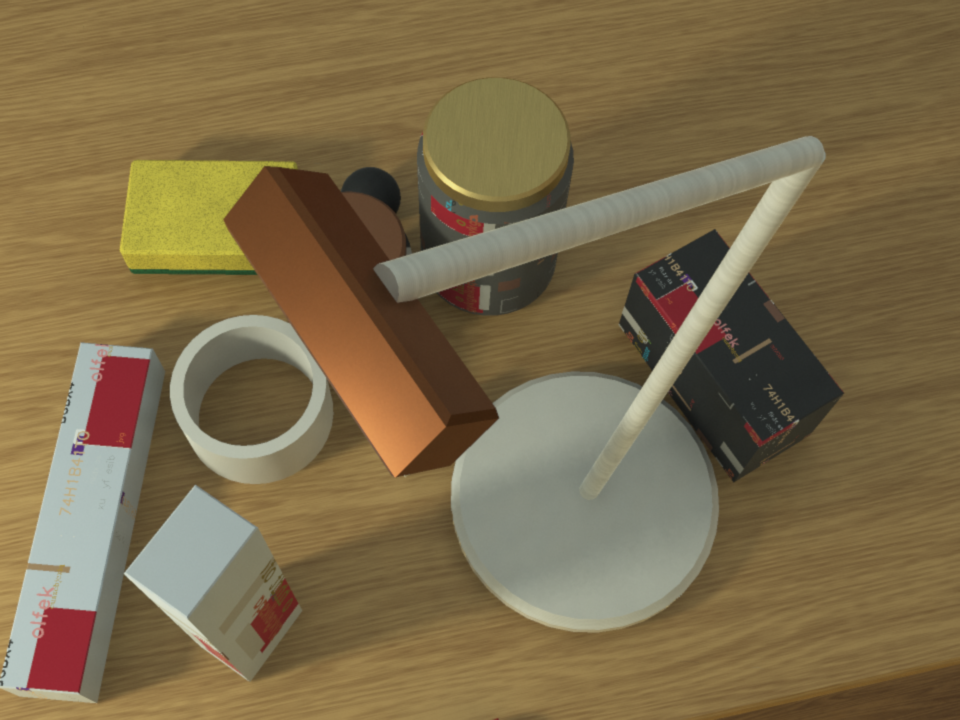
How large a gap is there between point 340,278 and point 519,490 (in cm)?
41.5

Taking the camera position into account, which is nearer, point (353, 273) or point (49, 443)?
point (353, 273)

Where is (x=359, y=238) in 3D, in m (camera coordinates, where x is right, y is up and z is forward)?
(-0.033, 0.033, 0.325)

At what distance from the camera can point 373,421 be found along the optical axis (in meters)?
0.305

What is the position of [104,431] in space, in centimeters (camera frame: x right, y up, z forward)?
(-22.0, -4.2, 69.5)

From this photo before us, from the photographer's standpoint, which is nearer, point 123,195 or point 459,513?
point 459,513

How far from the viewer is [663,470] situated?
714 millimetres

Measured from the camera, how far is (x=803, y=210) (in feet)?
2.660

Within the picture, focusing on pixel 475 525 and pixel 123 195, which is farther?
pixel 123 195

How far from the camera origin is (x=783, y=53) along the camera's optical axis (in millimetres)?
864

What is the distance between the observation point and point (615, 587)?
2.247 ft

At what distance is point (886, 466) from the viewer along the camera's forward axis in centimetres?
73.8

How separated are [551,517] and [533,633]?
68 mm

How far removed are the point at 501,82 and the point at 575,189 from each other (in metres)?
0.155

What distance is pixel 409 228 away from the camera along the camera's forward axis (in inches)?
31.38

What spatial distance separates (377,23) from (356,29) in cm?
1.6

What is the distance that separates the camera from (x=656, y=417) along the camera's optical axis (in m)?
0.728
